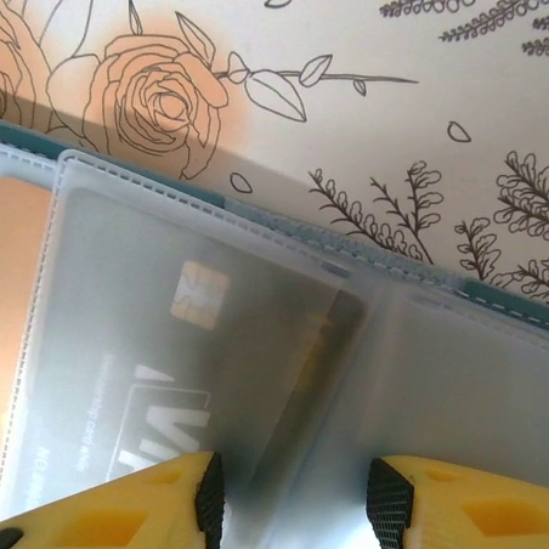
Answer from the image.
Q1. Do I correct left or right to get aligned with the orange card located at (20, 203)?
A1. Left, that's it.

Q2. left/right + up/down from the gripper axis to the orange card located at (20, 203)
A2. Go 2.0 inches to the left and 2.0 inches up.

